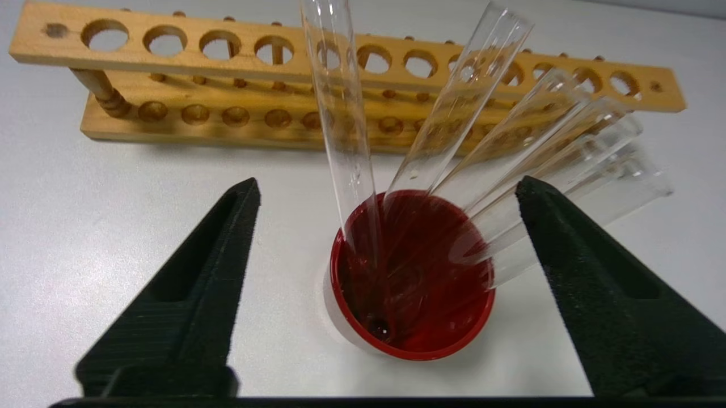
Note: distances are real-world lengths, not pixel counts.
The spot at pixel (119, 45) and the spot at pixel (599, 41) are 48 cm apart.
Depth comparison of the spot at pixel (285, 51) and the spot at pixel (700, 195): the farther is the spot at pixel (700, 195).
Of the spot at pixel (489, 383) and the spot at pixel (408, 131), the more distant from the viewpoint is the spot at pixel (408, 131).
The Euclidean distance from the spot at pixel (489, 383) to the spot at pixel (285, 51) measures 27 cm.
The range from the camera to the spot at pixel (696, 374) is 6 cm.
